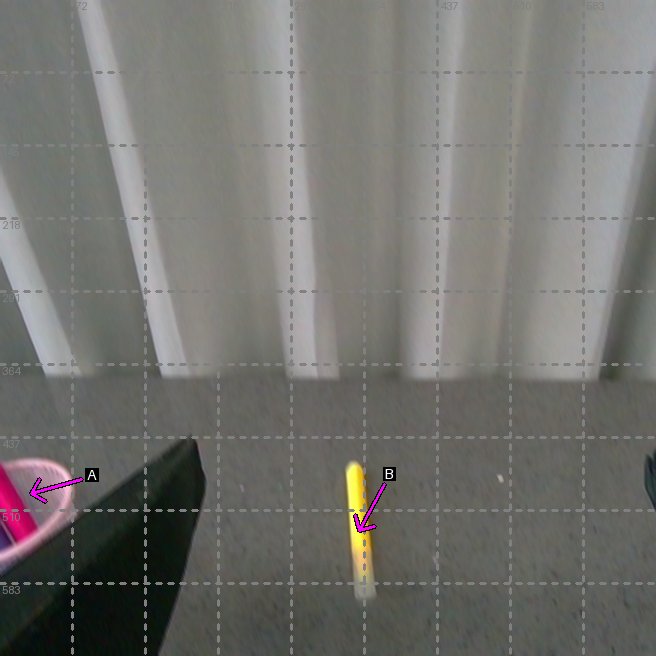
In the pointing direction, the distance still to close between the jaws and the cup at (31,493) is 203 mm.
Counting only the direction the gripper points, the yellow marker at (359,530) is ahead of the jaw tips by 220 mm.
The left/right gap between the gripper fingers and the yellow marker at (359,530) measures 18 mm left.
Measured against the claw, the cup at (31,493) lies left.
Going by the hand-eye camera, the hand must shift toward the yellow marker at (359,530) down.
